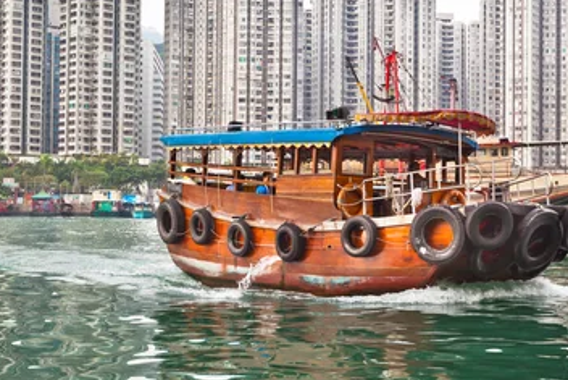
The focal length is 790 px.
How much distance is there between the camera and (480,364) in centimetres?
805

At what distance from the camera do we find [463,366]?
7.97 meters

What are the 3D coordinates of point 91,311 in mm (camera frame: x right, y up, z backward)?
(-2885, -1809, -11881)

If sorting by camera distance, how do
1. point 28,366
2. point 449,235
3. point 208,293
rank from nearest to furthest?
1. point 28,366
2. point 449,235
3. point 208,293

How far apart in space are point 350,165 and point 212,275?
3505 millimetres

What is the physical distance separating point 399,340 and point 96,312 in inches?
188

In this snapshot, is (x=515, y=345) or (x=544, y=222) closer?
(x=515, y=345)

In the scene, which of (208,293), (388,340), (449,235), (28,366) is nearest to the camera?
(28,366)

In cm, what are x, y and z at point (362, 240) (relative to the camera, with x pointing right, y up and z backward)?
(127, -81, -1273)

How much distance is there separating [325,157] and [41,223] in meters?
47.8

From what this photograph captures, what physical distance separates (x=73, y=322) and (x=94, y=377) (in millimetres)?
3557

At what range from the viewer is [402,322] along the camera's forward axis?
10606 mm

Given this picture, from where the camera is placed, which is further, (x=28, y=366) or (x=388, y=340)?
(x=388, y=340)

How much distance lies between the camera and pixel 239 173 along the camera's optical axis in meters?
15.2

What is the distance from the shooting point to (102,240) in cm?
3520

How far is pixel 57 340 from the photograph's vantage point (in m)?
9.39

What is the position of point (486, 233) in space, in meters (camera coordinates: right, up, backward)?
(3.07, -0.66, -11.92)

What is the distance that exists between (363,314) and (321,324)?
99 cm

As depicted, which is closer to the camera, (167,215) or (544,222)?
(544,222)

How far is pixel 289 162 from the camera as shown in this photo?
14.8 m

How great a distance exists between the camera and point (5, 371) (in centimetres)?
768

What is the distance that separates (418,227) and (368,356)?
3.94m

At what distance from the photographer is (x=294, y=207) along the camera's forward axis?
14.0 meters
